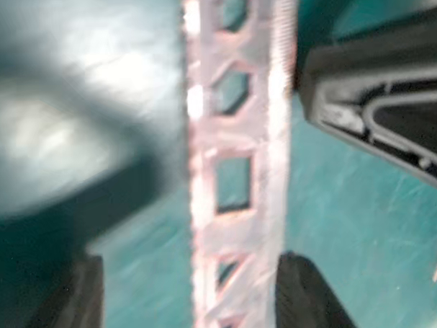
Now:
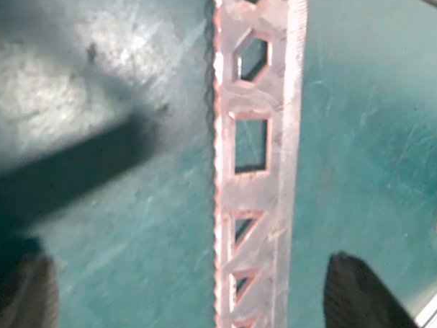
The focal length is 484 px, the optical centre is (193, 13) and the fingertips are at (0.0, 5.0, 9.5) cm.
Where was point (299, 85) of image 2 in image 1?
[286, 119]
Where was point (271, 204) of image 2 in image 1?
[257, 245]
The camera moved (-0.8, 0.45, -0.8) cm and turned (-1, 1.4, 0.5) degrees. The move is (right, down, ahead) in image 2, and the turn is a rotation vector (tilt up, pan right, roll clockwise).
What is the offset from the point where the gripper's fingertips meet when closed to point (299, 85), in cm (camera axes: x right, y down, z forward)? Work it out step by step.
In image 1: (286, 119)
Lens distortion: small
Corrected for the turn = (286, 119) rotated by (1, -1.4, -0.5) degrees = (274, 109)
Shift in x = 274 - 299 = -25 px
Pixels from centre = 274 - 193 = 81 px
Depth = (focal length × move right - pixels from centre × move ahead) / shift = (484 × (-0.8) - 81 × (-0.8)) / (-25) = (-387.2 - (-64.8)) / (-25) = -322.4 / (-25) = 12.9 cm
Right of the camera = (x - centre x) × depth / focal length = (299 - 193) × 12.9 / 484 = 2.8 cm
Down from the camera = (y - centre y) × depth / focal length = (85 - 13) × 12.9 / 484 = 1.9 cm
Offset = (right, down, depth) - fingertips = (2.8, 1.9, 12.9) - (0.0, 5.0, 9.5) = (2.8, -3.1, 3.4) cm
Between the fingers? no
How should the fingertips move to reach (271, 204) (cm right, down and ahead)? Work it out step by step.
In image 1: (257, 245)
Lens distortion: small
Corrected for the turn = (257, 245) rotated by (1, -1.4, -0.5) degrees = (246, 234)
Shift in y = 234 - 204 = 30 px
Pixels from centre = 234 - 13 = 221 px
Depth = (focal length × move down - pixels from centre × move ahead) / shift = (484 × 0.45 - 221 × (-0.8)) / 30 = (217.8 - (-176.8)) / 30 = 394.6 / 30 = 13.2 cm
Right of the camera ≈ 2.1 cm
Down from the camera ≈ 4.9 cm
Offset = (right, down, depth) - fingertips = (2.1, 4.9, 13.2) - (0.0, 5.0, 9.5) = (2.1, -0.1, 3.7) cm
Between the fingers? no
